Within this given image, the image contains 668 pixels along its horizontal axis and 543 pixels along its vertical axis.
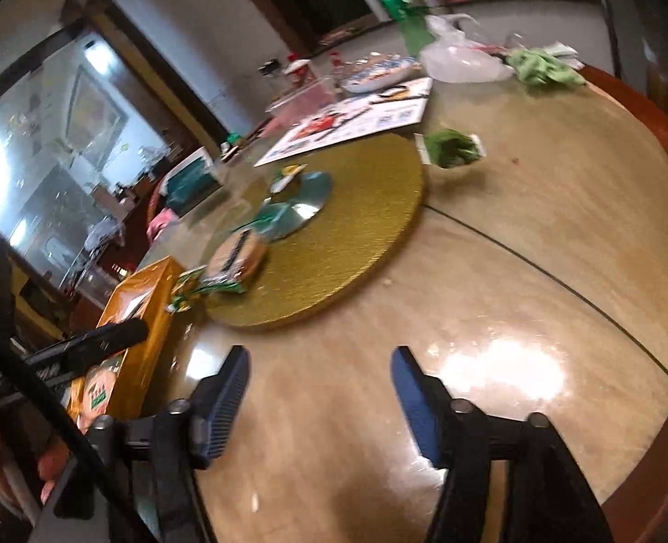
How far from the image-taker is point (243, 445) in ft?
0.63

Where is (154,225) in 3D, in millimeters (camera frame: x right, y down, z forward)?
(-507, -133, 676)

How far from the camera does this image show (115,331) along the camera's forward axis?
136 millimetres

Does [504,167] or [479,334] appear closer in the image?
[479,334]

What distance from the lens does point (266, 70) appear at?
0.64 meters

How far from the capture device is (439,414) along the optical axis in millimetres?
67

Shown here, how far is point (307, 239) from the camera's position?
0.926 feet

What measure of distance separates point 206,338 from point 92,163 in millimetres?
3843

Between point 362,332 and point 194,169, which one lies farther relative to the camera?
point 194,169

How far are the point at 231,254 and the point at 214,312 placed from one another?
2.63 inches

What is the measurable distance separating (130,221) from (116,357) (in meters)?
1.26

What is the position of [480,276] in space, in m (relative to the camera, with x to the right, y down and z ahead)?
(0.106, 0.003, 0.185)

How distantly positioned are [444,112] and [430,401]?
0.40m

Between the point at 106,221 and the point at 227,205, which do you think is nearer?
the point at 227,205

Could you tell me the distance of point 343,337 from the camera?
215 millimetres

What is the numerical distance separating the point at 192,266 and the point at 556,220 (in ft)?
1.66

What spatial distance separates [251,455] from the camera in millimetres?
182

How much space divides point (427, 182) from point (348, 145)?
0.15m

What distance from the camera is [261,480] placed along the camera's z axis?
16.4cm

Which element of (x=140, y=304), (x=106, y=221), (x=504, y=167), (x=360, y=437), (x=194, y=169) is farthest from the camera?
(x=106, y=221)

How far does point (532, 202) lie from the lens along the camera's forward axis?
192mm

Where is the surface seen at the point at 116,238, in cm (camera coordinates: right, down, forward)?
(-108.5, -17.1, 109.8)

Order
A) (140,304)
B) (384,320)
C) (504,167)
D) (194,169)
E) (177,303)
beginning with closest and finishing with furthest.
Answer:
(384,320)
(504,167)
(177,303)
(140,304)
(194,169)
